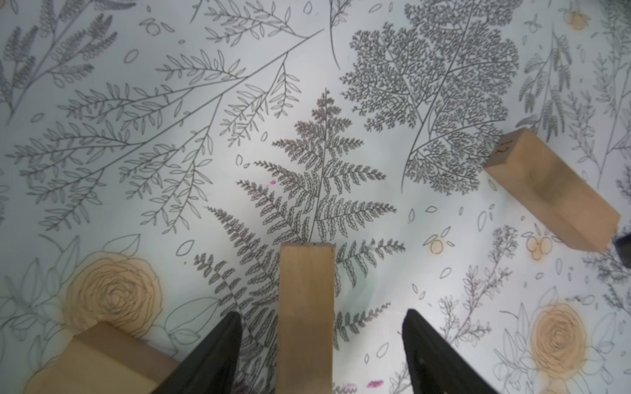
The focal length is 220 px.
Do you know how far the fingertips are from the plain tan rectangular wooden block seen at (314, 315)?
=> around 0.004 m
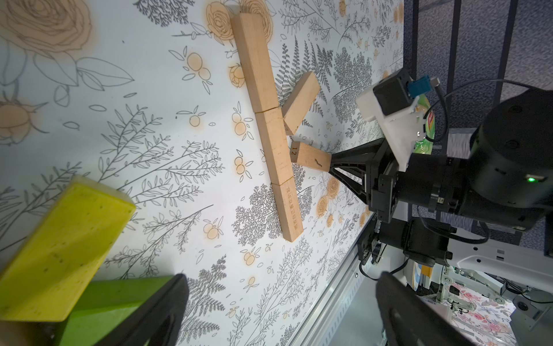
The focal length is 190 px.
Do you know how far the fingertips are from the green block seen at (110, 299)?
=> around 0.102 m
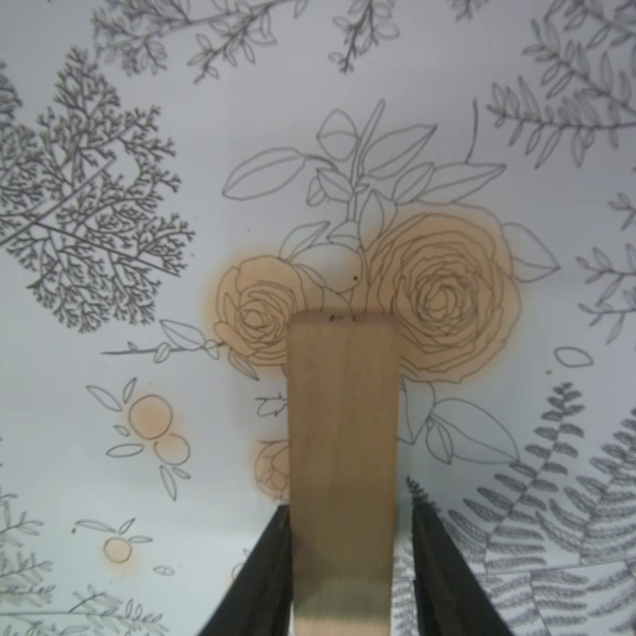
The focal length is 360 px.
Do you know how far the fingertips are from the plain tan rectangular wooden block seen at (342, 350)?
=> around 0.049 m
